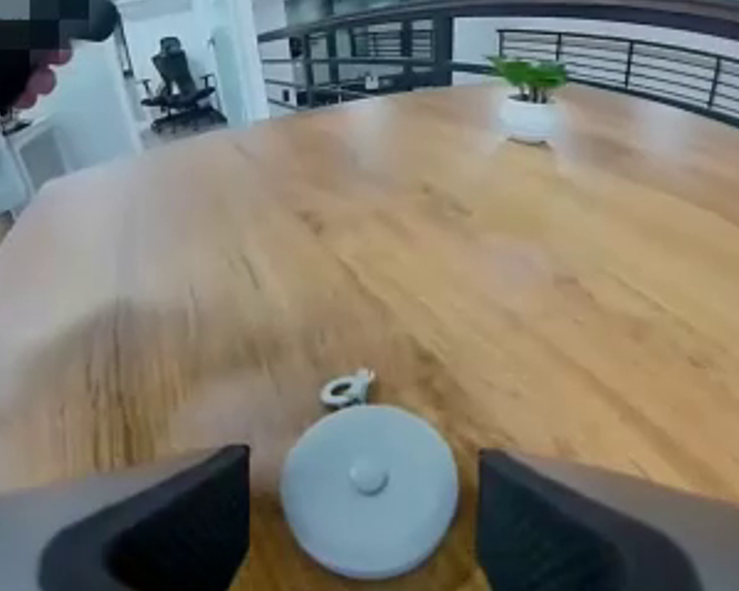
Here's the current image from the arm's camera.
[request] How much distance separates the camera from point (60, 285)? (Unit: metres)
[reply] Approximately 0.209 m.
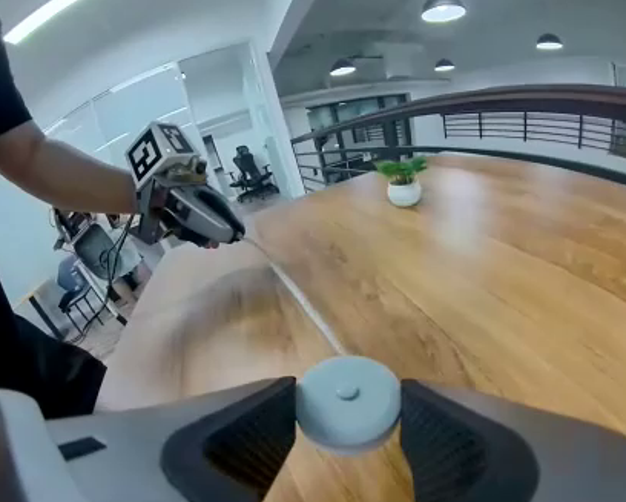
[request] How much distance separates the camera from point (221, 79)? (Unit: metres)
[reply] Approximately 4.197 m.
